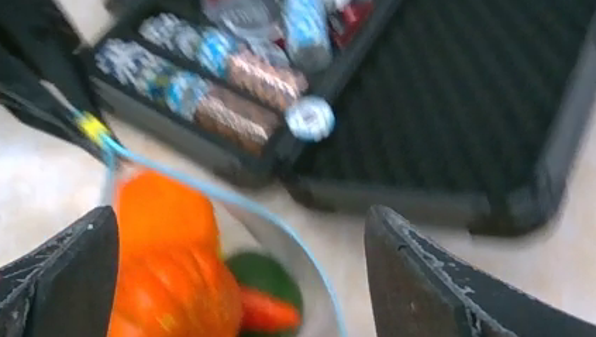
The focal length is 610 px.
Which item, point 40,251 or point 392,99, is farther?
point 392,99

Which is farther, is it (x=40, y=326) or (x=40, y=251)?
(x=40, y=251)

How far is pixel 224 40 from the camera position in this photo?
54.9 centimetres

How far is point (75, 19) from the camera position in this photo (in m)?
0.625

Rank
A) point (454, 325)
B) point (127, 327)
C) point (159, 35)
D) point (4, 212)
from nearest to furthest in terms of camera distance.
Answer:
1. point (454, 325)
2. point (127, 327)
3. point (4, 212)
4. point (159, 35)

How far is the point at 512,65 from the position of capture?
0.497 metres

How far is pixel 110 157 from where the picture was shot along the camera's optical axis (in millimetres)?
311

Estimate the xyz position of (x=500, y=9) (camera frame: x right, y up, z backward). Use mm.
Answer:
(183, 145, -557)

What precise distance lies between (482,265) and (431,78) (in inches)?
6.72

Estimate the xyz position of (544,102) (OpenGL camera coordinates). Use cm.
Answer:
(17.6, 4.8, -44.7)

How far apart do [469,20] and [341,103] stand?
5.63 inches

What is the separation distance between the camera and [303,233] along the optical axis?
0.544 meters

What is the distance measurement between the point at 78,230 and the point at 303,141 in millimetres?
403

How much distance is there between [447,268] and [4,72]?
0.254 meters

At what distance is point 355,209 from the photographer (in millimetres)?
468

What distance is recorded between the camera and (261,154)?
517 mm

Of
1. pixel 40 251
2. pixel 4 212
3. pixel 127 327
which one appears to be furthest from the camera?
pixel 4 212

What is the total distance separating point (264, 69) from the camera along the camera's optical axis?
539mm

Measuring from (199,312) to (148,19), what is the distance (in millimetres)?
347

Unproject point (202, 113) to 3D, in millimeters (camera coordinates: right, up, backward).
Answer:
(-83, 47, -518)

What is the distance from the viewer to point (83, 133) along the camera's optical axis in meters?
0.308

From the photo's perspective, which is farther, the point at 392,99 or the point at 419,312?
the point at 392,99
